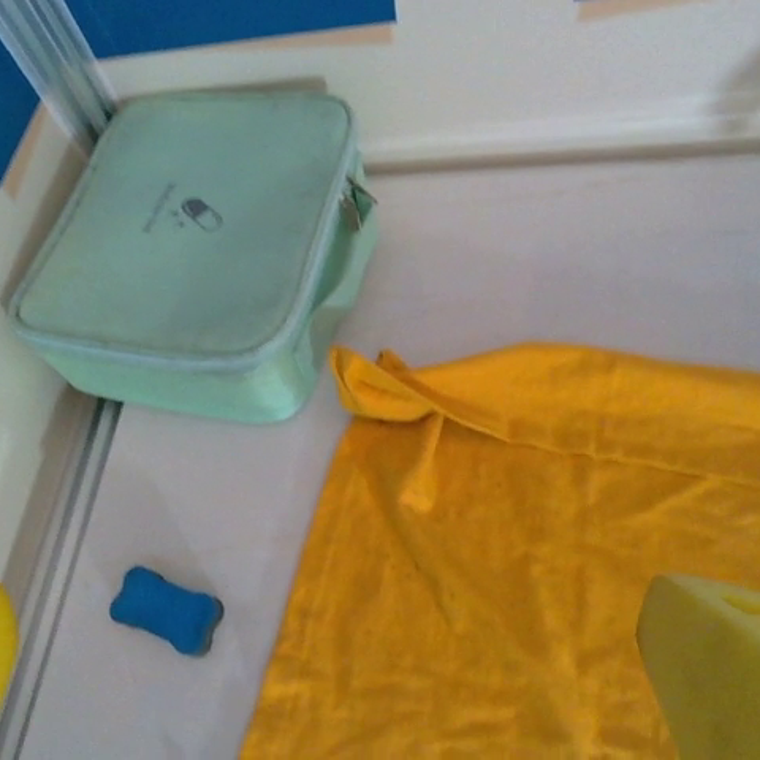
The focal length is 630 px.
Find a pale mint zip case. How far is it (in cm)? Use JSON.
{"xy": [195, 255], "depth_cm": 44.4}
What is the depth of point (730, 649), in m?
0.07
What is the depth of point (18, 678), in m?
0.41
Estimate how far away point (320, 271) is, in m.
0.42
